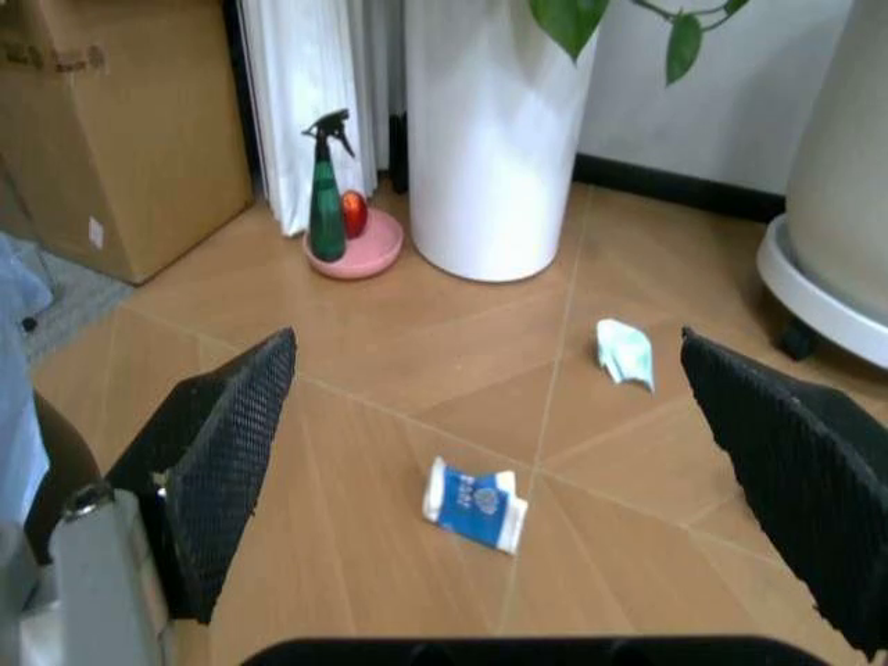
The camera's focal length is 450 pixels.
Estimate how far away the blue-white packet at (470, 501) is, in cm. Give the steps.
Physical size ≈ 11.9 cm
Endpoints: (427, 490), (525, 516)
Size in pixels = √((525 − 427)² + (516 − 490)²) = 101 px
Depth = focal length × physical size ÷ size in pixels = 450 × 11.9 ÷ 101 = 53.0 cm
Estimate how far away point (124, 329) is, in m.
0.795
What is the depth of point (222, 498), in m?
0.081
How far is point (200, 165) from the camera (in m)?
0.937
